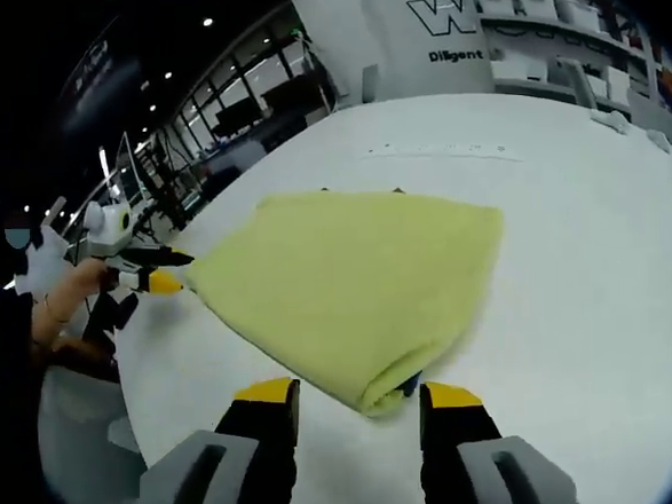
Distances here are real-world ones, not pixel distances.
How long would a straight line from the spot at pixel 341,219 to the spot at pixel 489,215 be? I get 15.9 cm.
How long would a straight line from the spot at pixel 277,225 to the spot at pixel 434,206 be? I get 20.5 cm.
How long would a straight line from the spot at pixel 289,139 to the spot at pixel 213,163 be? I get 103.8 cm.
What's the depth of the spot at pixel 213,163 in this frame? Around 244.8 cm.
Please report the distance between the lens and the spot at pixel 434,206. The spot at pixel 434,206 sits about 22.9 cm away.
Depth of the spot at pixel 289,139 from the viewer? It's 211.8 cm away.
